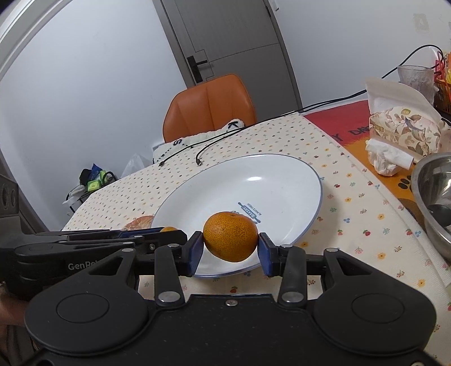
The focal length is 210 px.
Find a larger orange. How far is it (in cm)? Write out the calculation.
Position in the image: (230, 234)
Edge pixels: (222, 259), (237, 213)
Span in pixels = √((237 − 222)² + (259 − 213)²) = 48 px
Actual span ≈ 3.2 cm
Distance = focal length × actual span / span in pixels = 210 × 3.2 / 48 = 14.0 cm
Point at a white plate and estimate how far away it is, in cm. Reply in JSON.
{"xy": [276, 189], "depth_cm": 27.0}
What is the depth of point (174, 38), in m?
1.351
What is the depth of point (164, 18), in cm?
124.2
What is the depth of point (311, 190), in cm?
21.4
